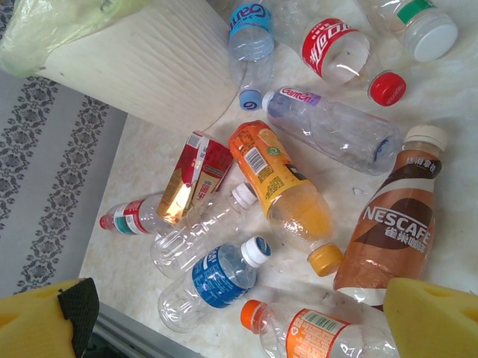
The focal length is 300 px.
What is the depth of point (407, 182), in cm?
23.6
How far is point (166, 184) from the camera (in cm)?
56.9
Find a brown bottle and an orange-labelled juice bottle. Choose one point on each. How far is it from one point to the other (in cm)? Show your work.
Brown bottle: pixel (390, 244), depth ≈ 21.8 cm
Orange-labelled juice bottle: pixel (296, 209), depth ≈ 28.6 cm
Difference across the image ≈ 6.1 cm
Depth difference = 28.6 − 21.8 = 6.8 cm
Straight-line distance = √(difference across the image² + depth difference²) = √(6.1² + 6.8²) = 9.1 cm
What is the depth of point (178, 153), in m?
0.57
